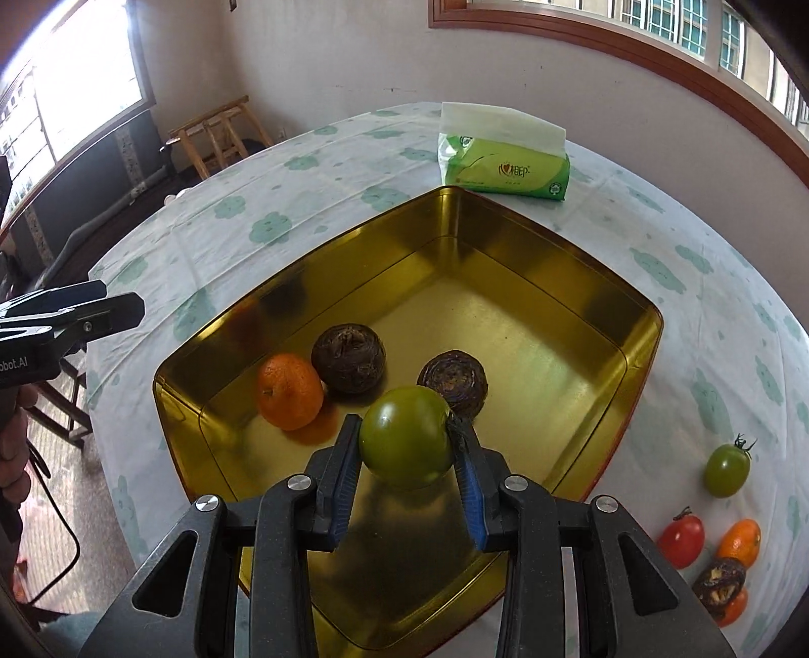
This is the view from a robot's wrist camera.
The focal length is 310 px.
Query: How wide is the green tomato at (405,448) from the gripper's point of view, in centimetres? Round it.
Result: About 3 centimetres, judging by the image.
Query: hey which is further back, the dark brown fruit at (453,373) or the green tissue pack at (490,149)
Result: Farther: the green tissue pack
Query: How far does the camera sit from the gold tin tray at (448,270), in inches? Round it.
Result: Its depth is about 9 inches.
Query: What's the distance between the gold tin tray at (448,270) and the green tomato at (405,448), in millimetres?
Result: Looks like 157 millimetres.
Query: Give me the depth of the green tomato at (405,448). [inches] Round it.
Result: Maybe 4 inches.
